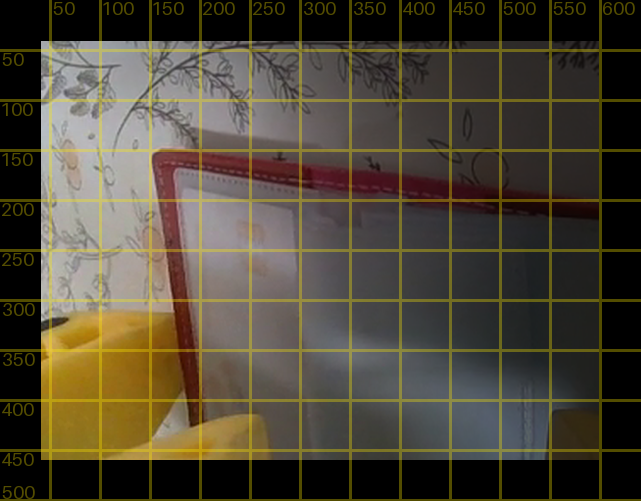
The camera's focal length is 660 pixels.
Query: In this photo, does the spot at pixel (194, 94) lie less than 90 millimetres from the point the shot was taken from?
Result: nope
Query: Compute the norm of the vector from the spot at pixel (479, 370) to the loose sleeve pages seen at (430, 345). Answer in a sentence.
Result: The direct distance between the spot at pixel (479, 370) and the loose sleeve pages seen at (430, 345) works out to 9 millimetres.
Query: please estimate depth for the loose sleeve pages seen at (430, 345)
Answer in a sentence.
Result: The loose sleeve pages seen at (430, 345) sits 111 millimetres from the camera.
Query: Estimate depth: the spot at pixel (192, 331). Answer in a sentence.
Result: The spot at pixel (192, 331) lies at roughly 183 millimetres from the camera.
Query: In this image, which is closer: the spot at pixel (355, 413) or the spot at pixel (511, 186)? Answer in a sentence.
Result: In this photo, of the spot at pixel (355, 413) and the spot at pixel (511, 186), the one closer to the camera is the spot at pixel (511, 186).
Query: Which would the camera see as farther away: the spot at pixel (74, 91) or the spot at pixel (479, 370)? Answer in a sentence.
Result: When the spot at pixel (74, 91) and the spot at pixel (479, 370) are compared by camera distance, the farther is the spot at pixel (74, 91).
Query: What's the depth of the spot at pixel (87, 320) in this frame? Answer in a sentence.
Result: The camera is separated from the spot at pixel (87, 320) by 193 millimetres.
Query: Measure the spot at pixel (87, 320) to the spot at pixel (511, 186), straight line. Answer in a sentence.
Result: Going straight from the spot at pixel (87, 320) to the spot at pixel (511, 186) covers 133 millimetres.
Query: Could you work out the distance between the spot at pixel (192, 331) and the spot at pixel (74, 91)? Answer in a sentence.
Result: A string stretched from the spot at pixel (192, 331) to the spot at pixel (74, 91) would measure 96 millimetres.
